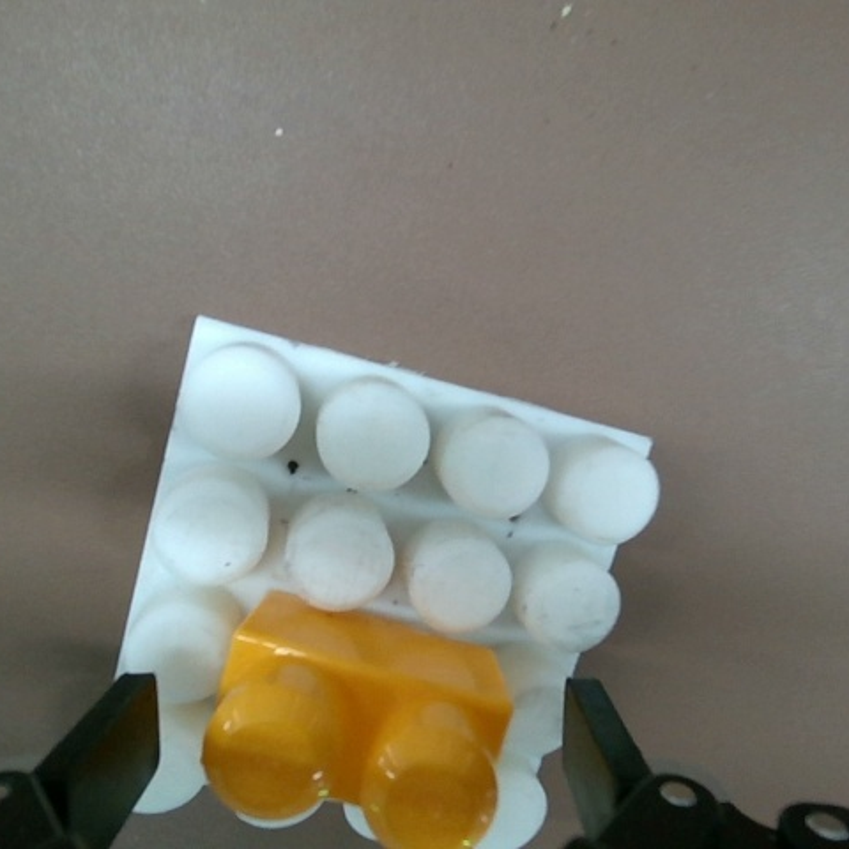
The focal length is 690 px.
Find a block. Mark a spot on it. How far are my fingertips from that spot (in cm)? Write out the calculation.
Where the fingertips would meet: pixel (363, 691), depth ≈ 16.4 cm
Block: pixel (333, 478), depth ≈ 17.8 cm
Ahead = object depth - fingertip depth = 17.8 - 16.4 = 1.4 cm
Right of the fingertips ≈ -0.9 cm
Down from the fingertips ≈ -5.0 cm
Distance = √(ahead² + right² + down²) = √(1.4² + (-0.9)² + (-5.0)²) = 5.3 cm
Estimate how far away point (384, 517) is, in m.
0.180
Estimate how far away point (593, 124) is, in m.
0.178
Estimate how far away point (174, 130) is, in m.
0.163
